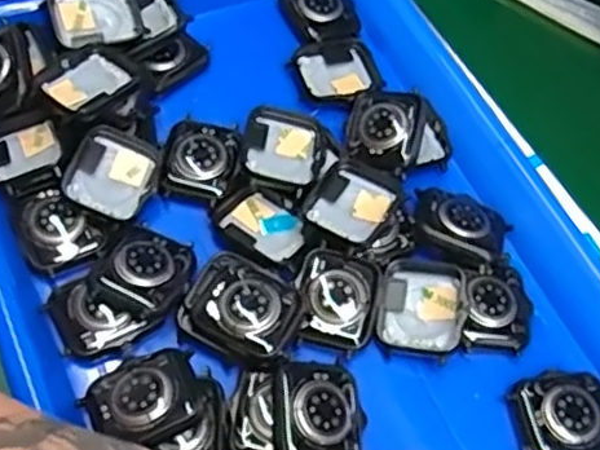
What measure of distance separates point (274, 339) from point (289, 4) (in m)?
0.206

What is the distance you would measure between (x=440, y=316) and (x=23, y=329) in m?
0.180

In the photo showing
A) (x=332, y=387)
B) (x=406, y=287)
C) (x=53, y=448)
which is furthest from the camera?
(x=406, y=287)

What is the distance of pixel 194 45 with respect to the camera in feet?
1.316

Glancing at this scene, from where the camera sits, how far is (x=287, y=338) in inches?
12.58

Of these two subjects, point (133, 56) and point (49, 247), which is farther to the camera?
point (133, 56)

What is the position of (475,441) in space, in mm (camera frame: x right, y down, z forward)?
(75, 92, 331)

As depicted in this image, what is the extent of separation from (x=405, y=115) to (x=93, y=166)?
152 mm

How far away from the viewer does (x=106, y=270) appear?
12.83 inches

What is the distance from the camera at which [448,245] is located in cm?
35.9

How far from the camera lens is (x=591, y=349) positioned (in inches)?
13.64

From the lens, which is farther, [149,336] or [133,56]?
[133,56]

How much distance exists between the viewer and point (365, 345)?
0.337 metres

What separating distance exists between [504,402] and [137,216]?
7.10 inches

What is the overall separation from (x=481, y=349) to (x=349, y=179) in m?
0.098

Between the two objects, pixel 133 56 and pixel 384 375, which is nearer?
pixel 384 375

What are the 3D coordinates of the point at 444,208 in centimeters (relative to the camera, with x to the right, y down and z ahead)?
(6.7, -0.8, 36.3)

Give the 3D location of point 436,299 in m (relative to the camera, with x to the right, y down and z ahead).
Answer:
(0.062, 0.034, 0.351)

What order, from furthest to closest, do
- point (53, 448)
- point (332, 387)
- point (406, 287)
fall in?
point (406, 287)
point (332, 387)
point (53, 448)

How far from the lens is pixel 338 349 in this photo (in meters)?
0.333

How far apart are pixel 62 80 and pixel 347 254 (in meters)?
0.157

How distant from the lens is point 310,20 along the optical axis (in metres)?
0.424

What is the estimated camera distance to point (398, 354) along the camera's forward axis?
13.32 inches
